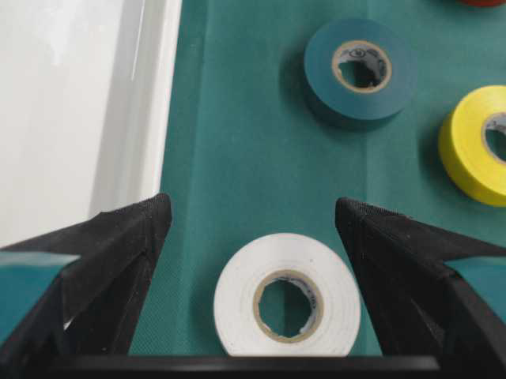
How wide is the teal roll seen at (x=364, y=43), so I know how far to open the claw? Reply in plain English.
Answer: About 0.070 meters.
